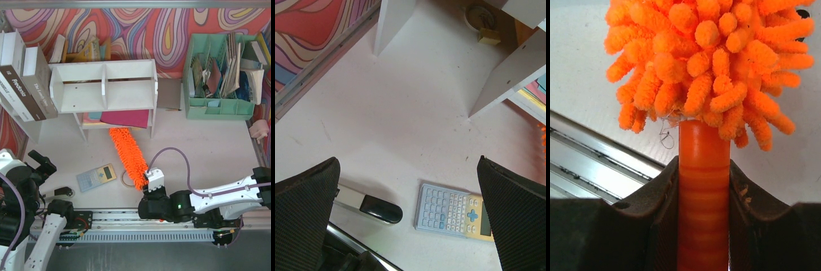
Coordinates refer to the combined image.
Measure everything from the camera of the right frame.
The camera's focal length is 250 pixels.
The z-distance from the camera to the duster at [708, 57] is 3.7 inches.
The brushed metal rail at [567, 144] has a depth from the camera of 9.7 inches.
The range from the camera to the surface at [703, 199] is 4.3 inches.
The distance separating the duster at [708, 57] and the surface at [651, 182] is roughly 2.2 inches.
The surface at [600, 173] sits 9.3 inches from the camera.
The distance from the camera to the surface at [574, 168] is 9.6 inches.
